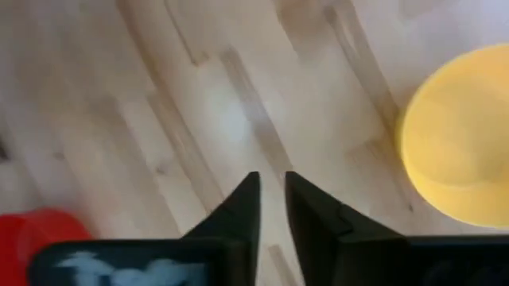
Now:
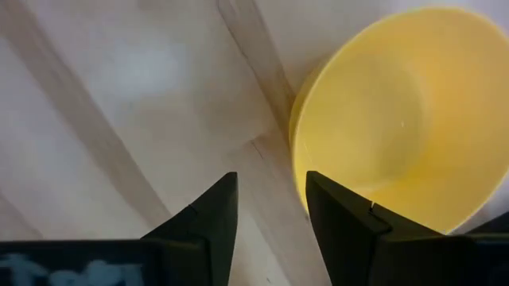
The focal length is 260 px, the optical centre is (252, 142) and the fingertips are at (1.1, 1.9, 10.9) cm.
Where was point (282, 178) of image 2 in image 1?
[388, 172]
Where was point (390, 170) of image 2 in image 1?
[491, 173]
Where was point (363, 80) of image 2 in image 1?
[459, 99]
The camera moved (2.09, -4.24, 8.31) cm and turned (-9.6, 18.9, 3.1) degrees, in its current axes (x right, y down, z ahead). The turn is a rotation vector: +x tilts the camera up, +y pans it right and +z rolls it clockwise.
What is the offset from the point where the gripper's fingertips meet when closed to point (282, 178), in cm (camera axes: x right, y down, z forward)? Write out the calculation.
Match in image 1: (388, 172)
Lens distortion: small
Corrected for the turn = (388, 172) rotated by (9.6, -18.9, -3.1) degrees = (292, 123)
Shift in y = 123 - 178 = -55 px
Pixels from centre = 123 - 142 = -19 px
Depth = (focal length * move down - pixels from centre * move ahead) / shift = (260 * (-4.24) - (-19) * 8.31) / (-55) = (-1102.4 - (-157.89)) / (-55) = -944.51 / (-55) = 17.2 cm
Right of the camera = (x - centre x) * depth / focal length = (282 - 252) * 17.2 / 260 = 2.0 cm
Down from the camera = (y - centre y) * depth / focal length = (178 - 142) * 17.2 / 260 = 2.4 cm
Offset = (right, down, depth) - fingertips = (2.0, 2.4, 17.2) - (1.1, 1.9, 10.9) = (0.9, 0.5, 6.3) cm
Would closing now pinch that exact spot? no
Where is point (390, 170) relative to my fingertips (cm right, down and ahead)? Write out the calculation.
Match in image 1: (491, 173)
Lens distortion: small
Corrected for the turn = (491, 173) rotated by (9.6, -18.9, -3.1) degrees = (366, 119)
Shift in y = 119 - 170 = -51 px
Pixels from centre = 119 - 142 = -23 px
Depth = (focal length * move down - pixels from centre * move ahead) / shift = (260 * (-4.24) - (-23) * 8.31) / (-51) = (-1102.4 - (-191.13)) / (-51) = -911.27 / (-51) = 17.9 cm
Right of the camera: about 9.7 cm
Down from the camera: about 1.9 cm
Offset = (right, down, depth) - fingertips = (9.7, 1.9, 17.9) - (1.1, 1.9, 10.9) = (8.6, 0.0, 7.0) cm
Would closing now pinch that exact spot? no
